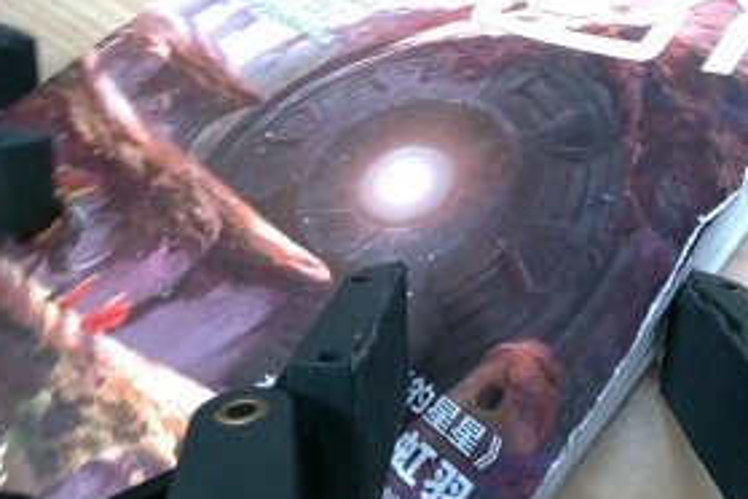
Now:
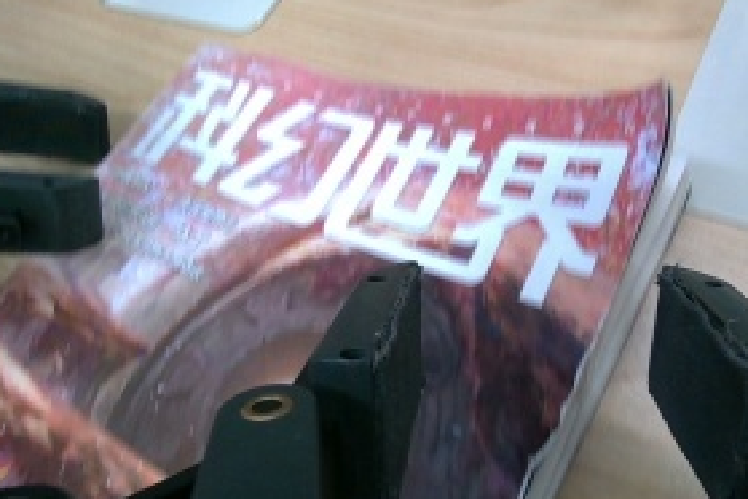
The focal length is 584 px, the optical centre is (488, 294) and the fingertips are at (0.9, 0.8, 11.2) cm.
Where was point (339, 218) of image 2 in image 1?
[490, 6]
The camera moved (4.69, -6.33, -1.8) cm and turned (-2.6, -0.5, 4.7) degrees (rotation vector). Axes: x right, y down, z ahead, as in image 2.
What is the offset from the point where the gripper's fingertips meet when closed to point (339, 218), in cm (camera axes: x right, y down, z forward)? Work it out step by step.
Match in image 1: (490, 6)
Lens distortion: small
Corrected for the turn = (490, 6) rotated by (2.6, 0.5, -4.7) degrees = (470, -27)
Parallax in y = -27 - 218 = -245 px
Pixels from centre = -27 - 294 = -321 px
Depth = (focal length × move down - pixels from centre × move ahead) / parallax = (584 × (-6.33) - (-321) × (-1.8)) / (-245) = (-3696.72 - 577.8) / (-245) = -4274.52 / (-245) = 17.4 cm
Right of the camera = (x - centre x) × depth / focal length = (339 - 488) × 17.4 / 584 = -4.4 cm
Down from the camera = (y - centre y) × depth / focal length = (218 - 294) × 17.4 / 584 = -2.3 cm
From the fingertips = (right, down, depth) - fingertips = (-4.4, -2.3, 17.4) - (0.9, 0.8, 11.2) = (-5.3, -3.1, 6.2) cm
Is that point where the fingertips would close? no
